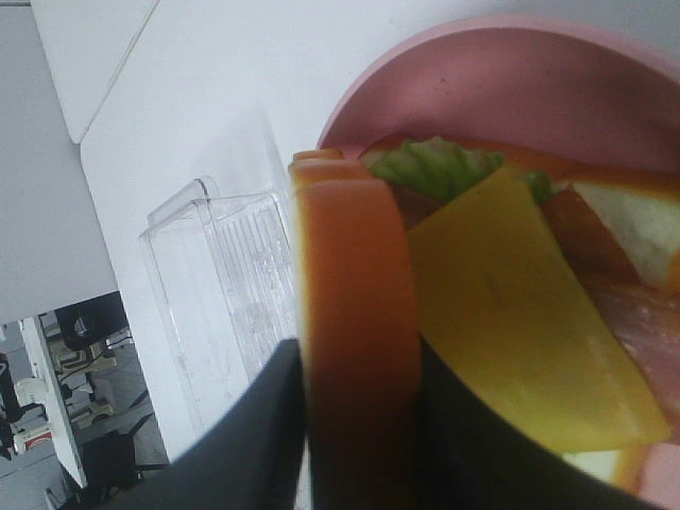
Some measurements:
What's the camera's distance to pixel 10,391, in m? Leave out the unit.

2.252

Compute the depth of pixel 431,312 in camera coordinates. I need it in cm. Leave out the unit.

17.4

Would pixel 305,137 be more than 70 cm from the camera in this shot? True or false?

False.

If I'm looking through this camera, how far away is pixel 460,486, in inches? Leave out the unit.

2.6

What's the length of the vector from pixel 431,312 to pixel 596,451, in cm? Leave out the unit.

5.9

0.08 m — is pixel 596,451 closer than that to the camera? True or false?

False.

